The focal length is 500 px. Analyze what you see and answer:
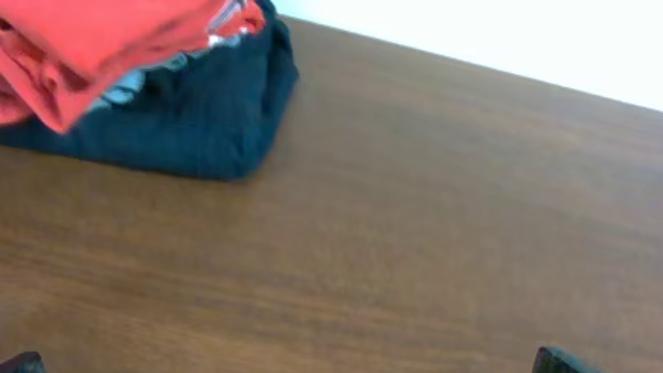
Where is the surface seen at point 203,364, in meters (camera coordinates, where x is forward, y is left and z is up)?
(0.224, 0.060, -0.083)

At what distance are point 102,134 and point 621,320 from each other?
13.34 inches

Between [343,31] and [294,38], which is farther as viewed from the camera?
[343,31]

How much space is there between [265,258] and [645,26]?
503mm

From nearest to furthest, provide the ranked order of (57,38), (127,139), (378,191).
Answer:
(57,38) → (127,139) → (378,191)

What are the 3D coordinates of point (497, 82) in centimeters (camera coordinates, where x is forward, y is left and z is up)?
(56.0, -18.0, 11.3)

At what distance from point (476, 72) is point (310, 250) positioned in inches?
14.26

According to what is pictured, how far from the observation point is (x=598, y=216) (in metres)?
0.400

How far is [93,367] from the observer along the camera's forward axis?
0.686ft

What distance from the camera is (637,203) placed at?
431 millimetres

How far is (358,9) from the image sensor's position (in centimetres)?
56.5

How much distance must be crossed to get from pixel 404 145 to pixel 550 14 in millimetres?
267

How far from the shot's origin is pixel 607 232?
0.387 meters

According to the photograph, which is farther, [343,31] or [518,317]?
[343,31]

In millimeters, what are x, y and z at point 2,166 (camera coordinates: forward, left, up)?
(287, 201, 12)

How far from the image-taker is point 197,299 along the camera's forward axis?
0.251 meters

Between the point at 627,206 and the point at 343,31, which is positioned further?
the point at 343,31

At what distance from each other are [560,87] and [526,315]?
1.244 ft

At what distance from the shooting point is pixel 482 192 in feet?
1.275

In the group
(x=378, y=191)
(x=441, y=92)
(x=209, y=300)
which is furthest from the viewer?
(x=441, y=92)

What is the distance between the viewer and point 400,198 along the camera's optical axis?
0.359 meters

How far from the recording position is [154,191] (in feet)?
0.994

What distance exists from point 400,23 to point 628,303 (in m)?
0.372
